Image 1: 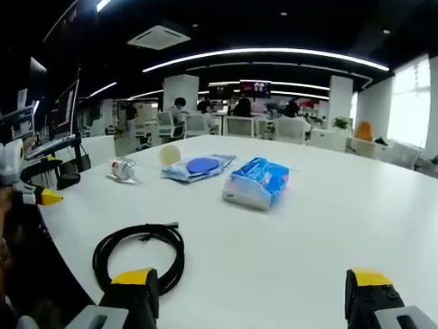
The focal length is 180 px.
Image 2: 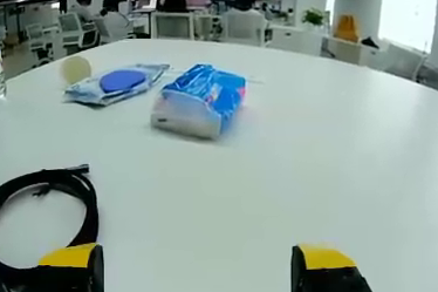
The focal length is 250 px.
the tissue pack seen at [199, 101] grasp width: 10.8cm
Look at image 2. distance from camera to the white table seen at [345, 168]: 25.7cm
